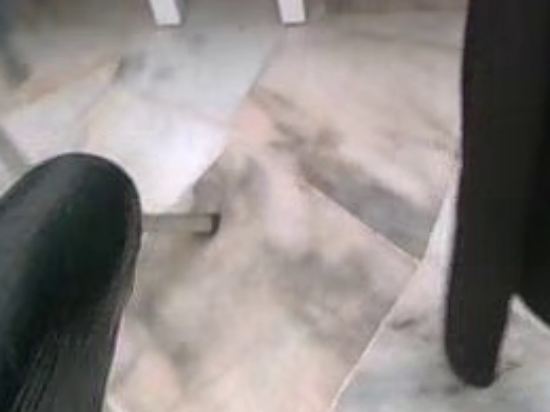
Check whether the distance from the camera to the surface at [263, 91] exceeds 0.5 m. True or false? True
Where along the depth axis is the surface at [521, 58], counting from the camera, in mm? 444 mm
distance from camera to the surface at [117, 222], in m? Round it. 0.10 m
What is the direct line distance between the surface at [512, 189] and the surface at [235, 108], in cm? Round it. 63 cm
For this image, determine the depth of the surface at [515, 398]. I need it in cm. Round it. 82 cm
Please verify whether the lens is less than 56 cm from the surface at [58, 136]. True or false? False
